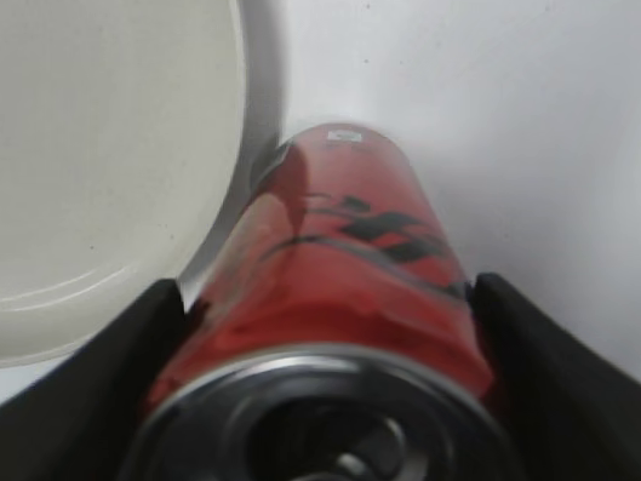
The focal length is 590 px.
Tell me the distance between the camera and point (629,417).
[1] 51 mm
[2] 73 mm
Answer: [2] 73 mm
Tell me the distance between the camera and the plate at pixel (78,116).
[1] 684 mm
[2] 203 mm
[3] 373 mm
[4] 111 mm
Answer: [2] 203 mm
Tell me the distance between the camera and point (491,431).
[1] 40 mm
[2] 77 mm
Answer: [2] 77 mm
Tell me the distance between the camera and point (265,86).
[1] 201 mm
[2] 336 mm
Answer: [1] 201 mm
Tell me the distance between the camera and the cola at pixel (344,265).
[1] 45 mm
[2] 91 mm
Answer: [2] 91 mm
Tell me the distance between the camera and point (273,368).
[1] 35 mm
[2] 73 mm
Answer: [2] 73 mm
